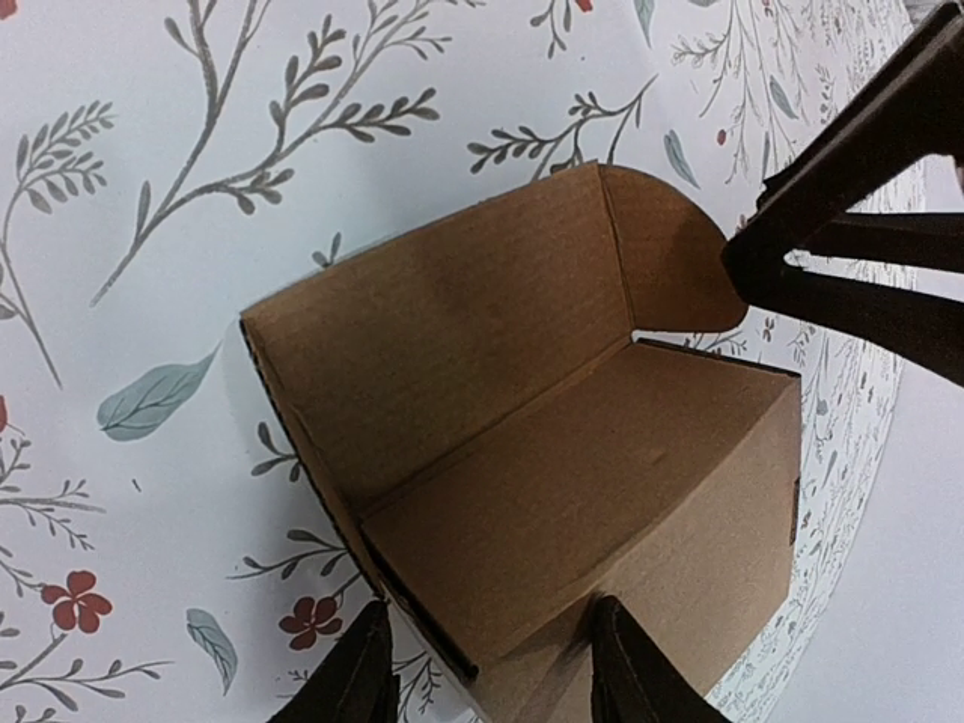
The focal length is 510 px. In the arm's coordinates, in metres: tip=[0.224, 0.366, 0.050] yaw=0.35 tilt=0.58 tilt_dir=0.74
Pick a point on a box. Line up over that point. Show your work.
Box: at (514, 463)
Going straight down, the gripper lands at: (490, 623)
Error right in the picture ≈ 0.024 m
Error up in the picture ≈ 0.019 m
Picture right, in the arm's axes = (cos(yaw), sin(yaw)) = (cos(0.35), sin(0.35)) = (0.939, 0.343)
Picture up, in the arm's axes = (-sin(yaw), cos(yaw)) = (-0.343, 0.939)
Move = error right × picture right + error up × picture up = 0.024 × (0.939, 0.343) + 0.019 × (-0.343, 0.939) = (0.016, 0.026) m
Goal = tip + move = (0.224, 0.366) + (0.016, 0.026) = (0.240, 0.392) m
Length of the move = √(0.016² + 0.026²) = 0.031 m
Lined up to begin with (within 0.02 m)? 0.031 ≥ 0.02, so no
